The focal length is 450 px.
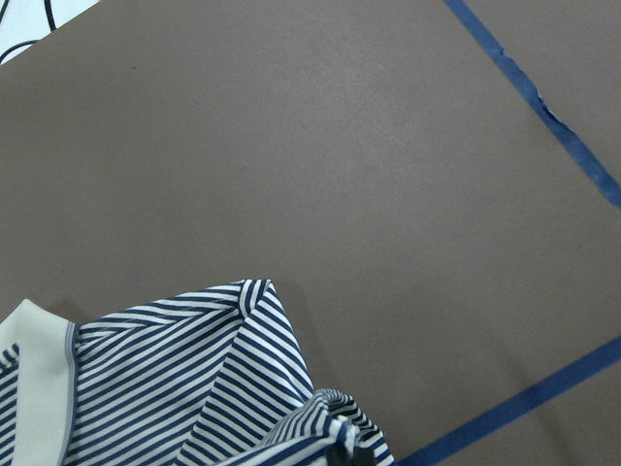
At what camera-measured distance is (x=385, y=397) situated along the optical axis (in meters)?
0.248

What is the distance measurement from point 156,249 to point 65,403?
4.35 inches

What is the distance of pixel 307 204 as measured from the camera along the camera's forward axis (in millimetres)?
286

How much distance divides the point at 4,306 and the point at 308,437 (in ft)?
0.860

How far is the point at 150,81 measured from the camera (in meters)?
0.336

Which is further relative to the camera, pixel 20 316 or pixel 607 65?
pixel 20 316

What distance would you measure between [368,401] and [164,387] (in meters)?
0.120

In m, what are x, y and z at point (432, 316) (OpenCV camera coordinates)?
(0.068, 0.048, 0.254)

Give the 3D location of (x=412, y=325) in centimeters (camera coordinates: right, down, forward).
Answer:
(5.7, 5.3, 25.4)

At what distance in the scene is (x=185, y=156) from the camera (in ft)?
1.026

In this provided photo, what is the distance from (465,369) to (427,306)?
3.9 cm

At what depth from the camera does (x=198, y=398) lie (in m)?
0.260

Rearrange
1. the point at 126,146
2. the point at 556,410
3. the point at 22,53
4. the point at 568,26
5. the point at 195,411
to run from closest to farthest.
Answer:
the point at 556,410 → the point at 195,411 → the point at 568,26 → the point at 126,146 → the point at 22,53

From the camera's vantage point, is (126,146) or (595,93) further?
(126,146)

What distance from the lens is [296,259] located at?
27.8 cm

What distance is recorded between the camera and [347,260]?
0.890 ft

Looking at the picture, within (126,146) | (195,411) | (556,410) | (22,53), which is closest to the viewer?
(556,410)

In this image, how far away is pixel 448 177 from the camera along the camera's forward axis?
272mm

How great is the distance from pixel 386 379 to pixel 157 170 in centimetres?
20.5

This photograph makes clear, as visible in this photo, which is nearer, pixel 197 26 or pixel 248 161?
pixel 248 161

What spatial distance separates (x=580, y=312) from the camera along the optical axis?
23.9 centimetres

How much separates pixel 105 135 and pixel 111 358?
0.161 m

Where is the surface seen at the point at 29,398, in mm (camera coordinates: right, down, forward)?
(-179, 106, 284)
